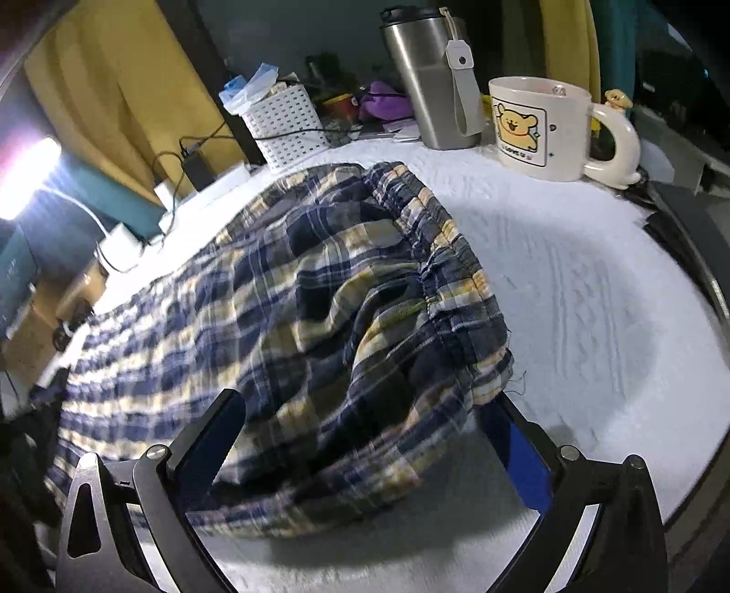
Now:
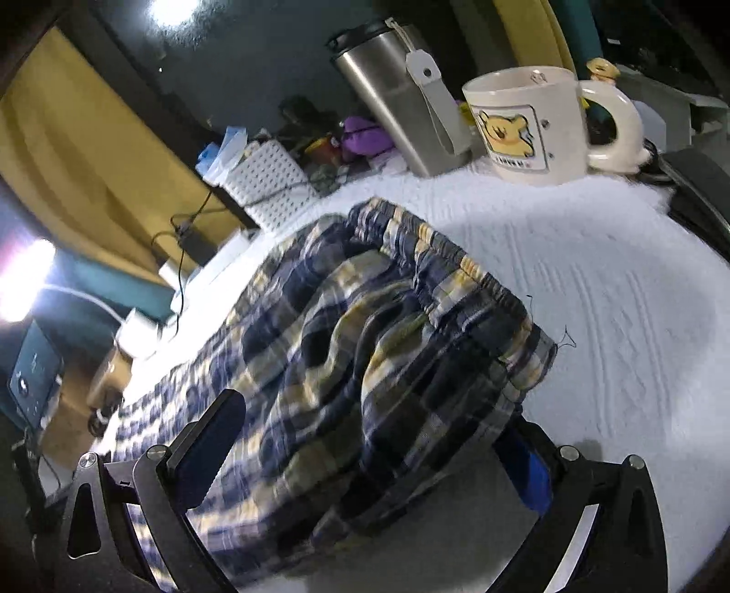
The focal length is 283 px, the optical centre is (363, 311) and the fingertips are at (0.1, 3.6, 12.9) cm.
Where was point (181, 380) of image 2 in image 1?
[162, 294]
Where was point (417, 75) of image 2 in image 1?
[452, 60]
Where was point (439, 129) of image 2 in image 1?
[458, 111]
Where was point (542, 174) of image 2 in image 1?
[539, 168]
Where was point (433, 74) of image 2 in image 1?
[466, 63]
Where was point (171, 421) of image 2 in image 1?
[145, 333]
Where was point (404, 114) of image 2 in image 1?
[431, 90]
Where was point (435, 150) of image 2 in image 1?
[449, 127]
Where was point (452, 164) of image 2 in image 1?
[462, 143]
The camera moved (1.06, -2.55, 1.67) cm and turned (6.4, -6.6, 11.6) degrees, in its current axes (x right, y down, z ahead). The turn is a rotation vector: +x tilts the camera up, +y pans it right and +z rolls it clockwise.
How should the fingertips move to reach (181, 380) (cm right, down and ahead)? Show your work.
Same point in image 1: (162, 294)
Lens distortion: too large to triangulate
Depth by eye ≈ 23.0 cm
Right of the camera ≈ -17.9 cm
Down from the camera ≈ 6.8 cm
From the fingertips = (right, down, depth) - fingertips = (-17.9, 6.8, 23.0) - (0.1, 3.6, 12.9) = (-18.0, 3.2, 10.1) cm
Between the fingers? no
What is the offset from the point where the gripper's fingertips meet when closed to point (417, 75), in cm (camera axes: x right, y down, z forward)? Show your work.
Same point in image 1: (452, 60)
Lens distortion: too large to triangulate
Depth by eye ≈ 15.0 cm
Right of the camera ≈ 4.0 cm
Down from the camera ≈ -17.3 cm
From the fingertips = (right, down, depth) - fingertips = (4.0, -17.3, 15.0) - (0.1, 3.6, 12.9) = (3.9, -20.9, 2.1) cm
Between the fingers? no
